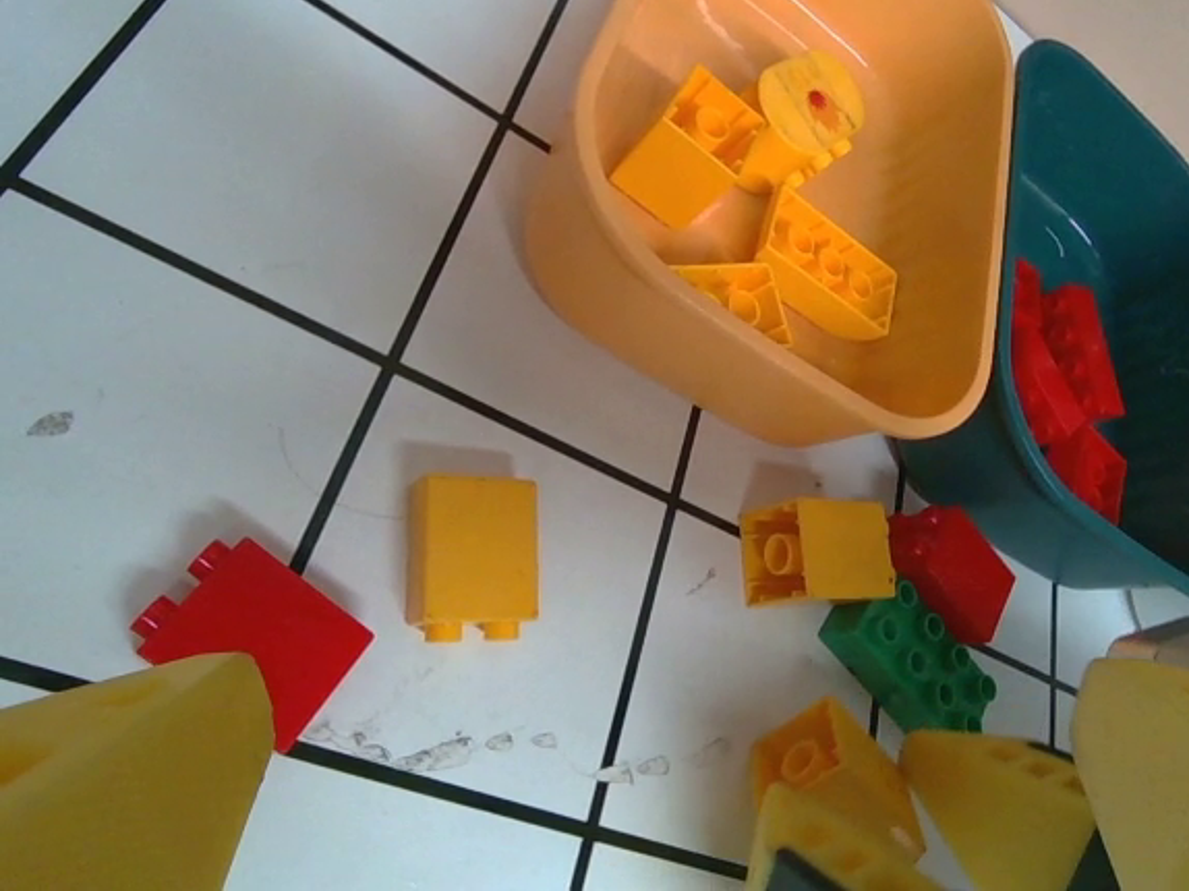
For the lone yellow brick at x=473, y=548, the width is 3.4 centimeters.
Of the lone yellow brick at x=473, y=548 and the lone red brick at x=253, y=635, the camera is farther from the lone yellow brick.
